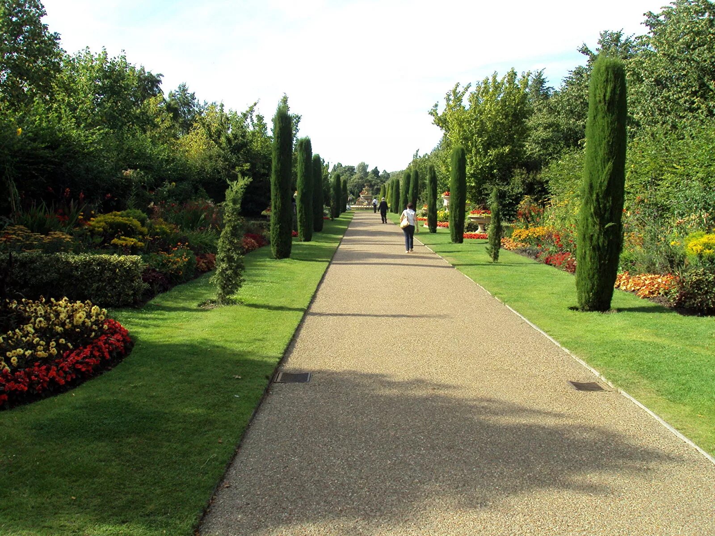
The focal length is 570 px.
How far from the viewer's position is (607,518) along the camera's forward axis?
10.9 feet

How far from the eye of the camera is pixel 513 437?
14.6ft

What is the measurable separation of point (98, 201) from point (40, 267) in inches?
286

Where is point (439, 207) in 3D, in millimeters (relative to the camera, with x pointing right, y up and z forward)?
(7565, 5627, 52375)

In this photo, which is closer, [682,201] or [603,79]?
[603,79]

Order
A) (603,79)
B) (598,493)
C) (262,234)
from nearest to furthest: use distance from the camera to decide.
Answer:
(598,493)
(603,79)
(262,234)

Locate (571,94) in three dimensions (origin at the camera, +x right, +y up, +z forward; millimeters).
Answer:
(12464, 10094, 33094)

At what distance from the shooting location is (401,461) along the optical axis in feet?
13.2

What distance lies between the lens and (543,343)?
7605 millimetres

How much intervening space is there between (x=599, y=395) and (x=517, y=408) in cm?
98

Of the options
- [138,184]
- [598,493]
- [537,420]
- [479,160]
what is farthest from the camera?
[479,160]

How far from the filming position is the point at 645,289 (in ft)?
35.6

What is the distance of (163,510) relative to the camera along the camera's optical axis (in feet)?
10.9

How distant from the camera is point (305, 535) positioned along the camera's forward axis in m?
3.11

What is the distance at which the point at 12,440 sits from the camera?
417cm

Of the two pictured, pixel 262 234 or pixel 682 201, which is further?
pixel 262 234

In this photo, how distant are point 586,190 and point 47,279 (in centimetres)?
865

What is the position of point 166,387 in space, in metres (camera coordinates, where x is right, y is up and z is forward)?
(-1.83, -1.15, 5.44)

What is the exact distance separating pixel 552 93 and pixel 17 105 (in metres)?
46.4

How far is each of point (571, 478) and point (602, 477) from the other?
0.70ft

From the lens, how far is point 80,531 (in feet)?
10.1

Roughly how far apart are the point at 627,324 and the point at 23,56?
22166 millimetres

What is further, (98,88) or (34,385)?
(98,88)
